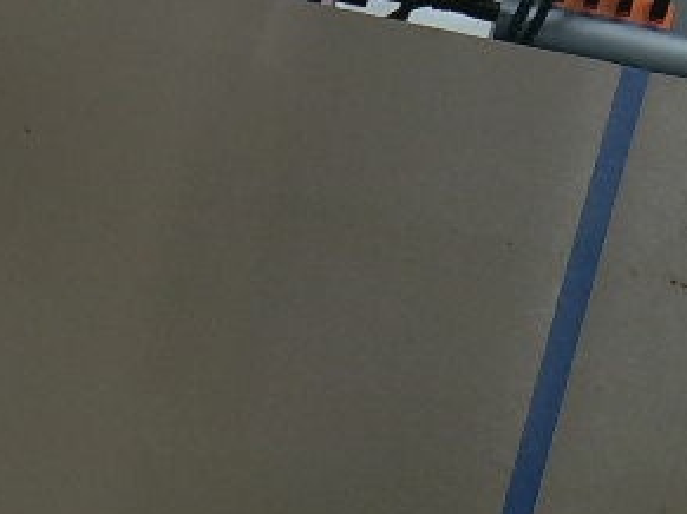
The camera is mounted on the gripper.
depth reading for the point at (x=447, y=295) (millimetres): 388
the point at (x=213, y=142) z distance from camera (millimetres): 416
the point at (x=15, y=430) depth estimate (millimetres): 382
the point at (x=105, y=409) camera depth (millimetres): 382
